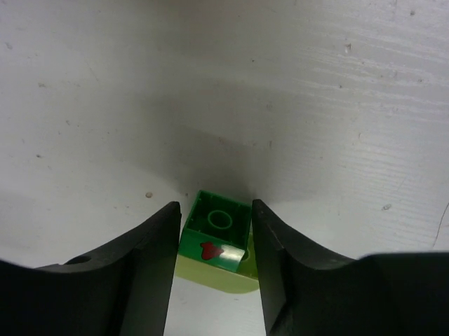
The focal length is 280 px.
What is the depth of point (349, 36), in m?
0.101
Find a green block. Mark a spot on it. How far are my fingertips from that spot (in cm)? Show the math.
Where the fingertips would meet: at (216, 205), depth ≈ 14.9 cm
Green block: at (215, 231), depth ≈ 14.0 cm
Ahead = object depth - fingertip depth = 14.0 - 14.9 = -0.9 cm
Right of the fingertips ≈ 0.0 cm
Down from the fingertips ≈ 1.2 cm
Total distance = √(ahead² + right² + down²) = √((-0.9)² + 0.0² + 1.2²) = 1.5 cm
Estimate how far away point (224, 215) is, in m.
0.145
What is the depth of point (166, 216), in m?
0.118
